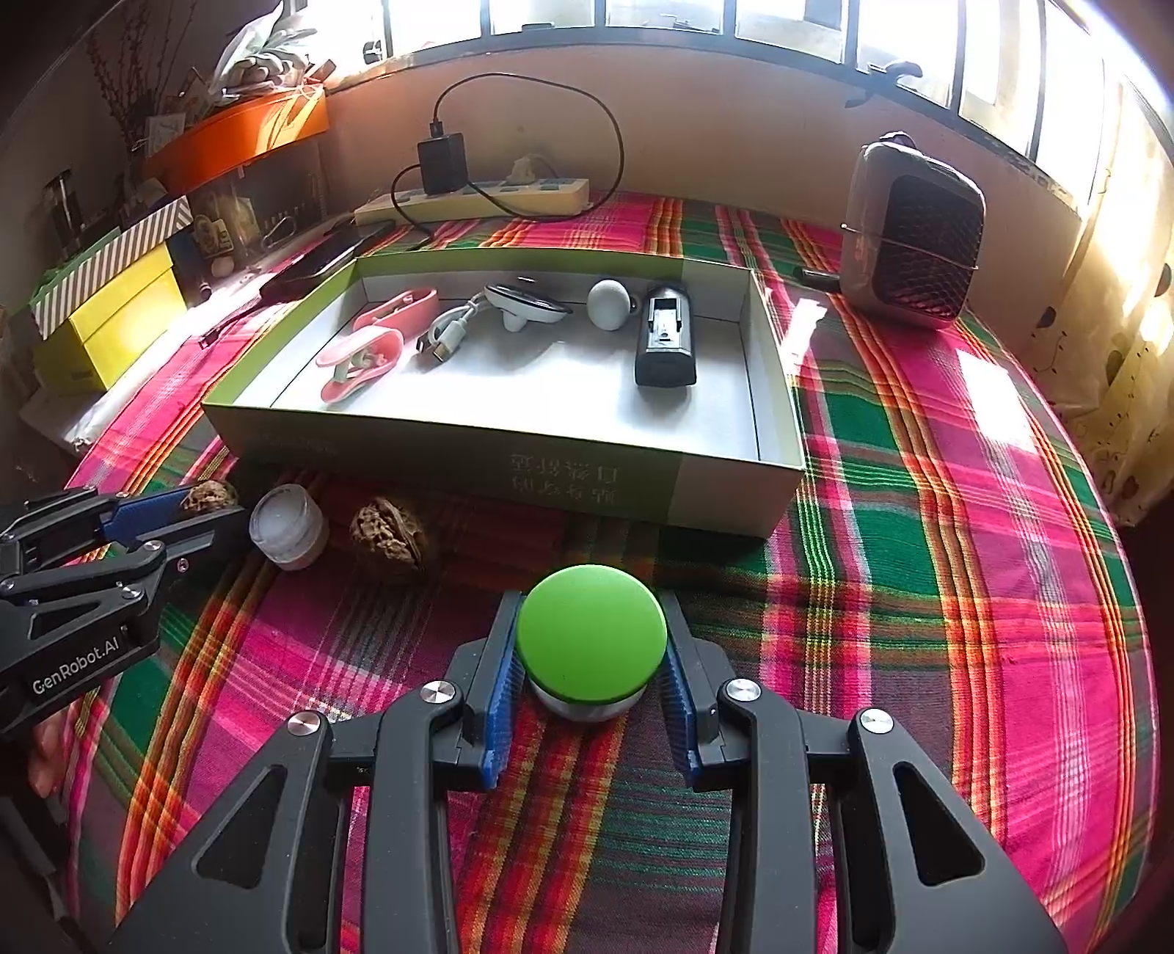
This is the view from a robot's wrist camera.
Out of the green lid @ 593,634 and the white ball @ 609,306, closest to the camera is the green lid.
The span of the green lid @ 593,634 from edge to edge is 3 cm.
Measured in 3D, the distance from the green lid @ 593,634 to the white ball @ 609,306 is 17 cm.
